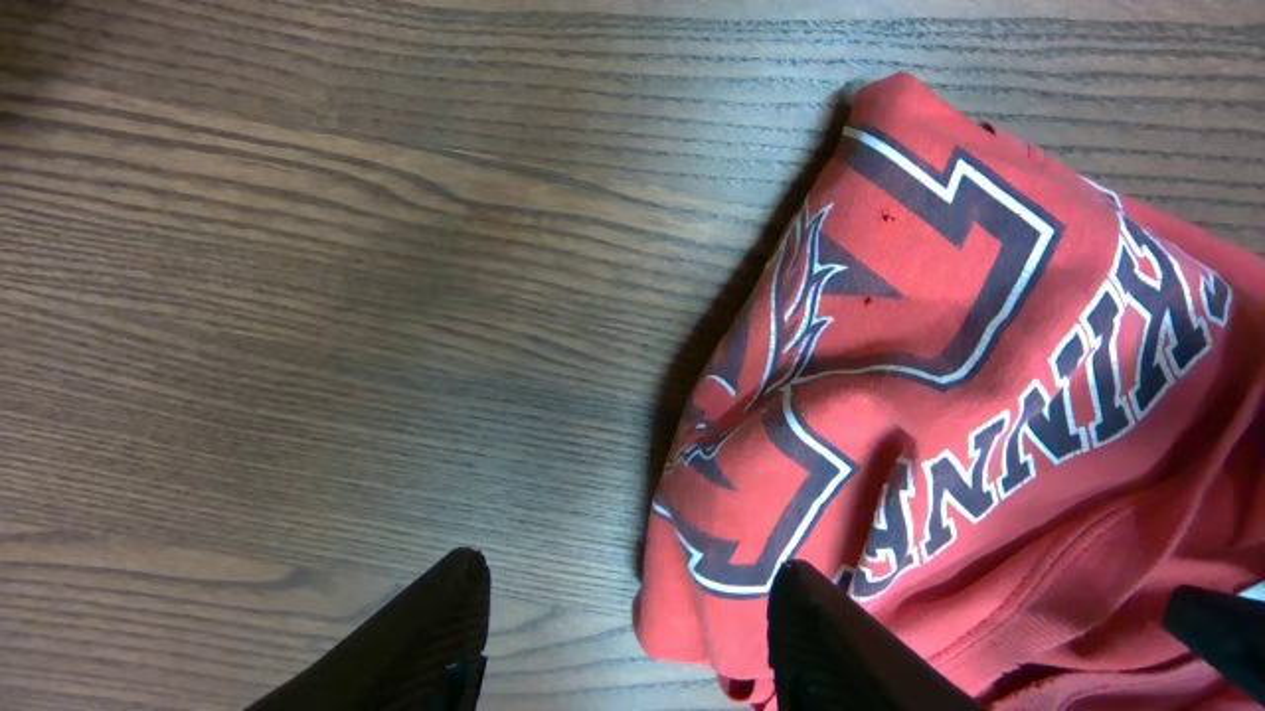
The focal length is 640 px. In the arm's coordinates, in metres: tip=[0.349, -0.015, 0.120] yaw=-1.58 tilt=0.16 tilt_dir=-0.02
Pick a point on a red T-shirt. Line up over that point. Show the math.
Red T-shirt: at (969, 435)
Going straight down, the gripper lands at: (632, 347)
Offset right in the picture ≈ 0.092 m
Offset up in the picture ≈ -0.010 m
Picture right, in the arm's axes = (cos(yaw), sin(yaw)) = (cos(-1.58), sin(-1.58)) = (-0.009, -1.000)
Picture up, in the arm's axes = (-sin(yaw), cos(yaw)) = (1.000, -0.009)
Move = offset right × picture right + offset up × picture up = 0.092 × (-0.009, -1.000) + (-0.010) × (1.000, -0.009) = (-0.011, -0.092) m
New position = tip + move = (0.349, -0.015) + (-0.011, -0.092) = (0.338, -0.107) m
Distance to move = √((-0.011)² + (-0.092)²) = 0.093 m
Already lined up (within 0.02 m)? 0.093 ≥ 0.02, so no
